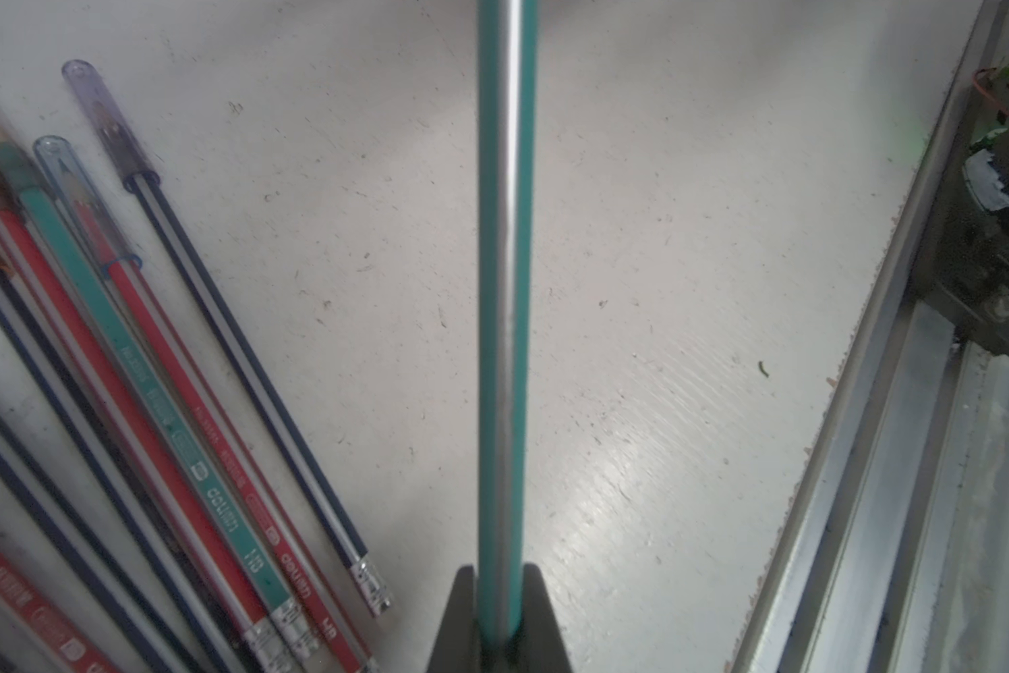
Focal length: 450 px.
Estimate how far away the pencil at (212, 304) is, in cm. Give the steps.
True size: about 20.3 cm
Endpoints: (72, 60), (388, 611)
Size in pixels = sqrt((388 - 72)^2 + (611 - 60)^2) = 635 px
Distance = focal length * true size / size in pixels = 450 * 20.3 / 635 = 14.4 cm
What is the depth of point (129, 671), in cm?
11.2
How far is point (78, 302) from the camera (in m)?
0.138
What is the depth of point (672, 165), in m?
0.212
